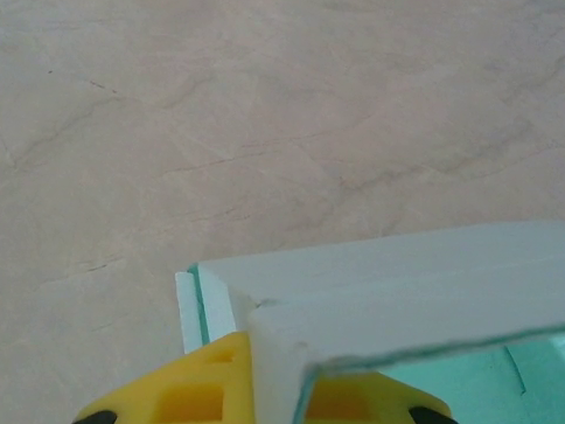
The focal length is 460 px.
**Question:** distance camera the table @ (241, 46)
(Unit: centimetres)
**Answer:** 29.9

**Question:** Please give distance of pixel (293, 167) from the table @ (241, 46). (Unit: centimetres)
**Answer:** 10.1

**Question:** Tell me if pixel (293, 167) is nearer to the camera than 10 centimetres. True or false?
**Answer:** False.

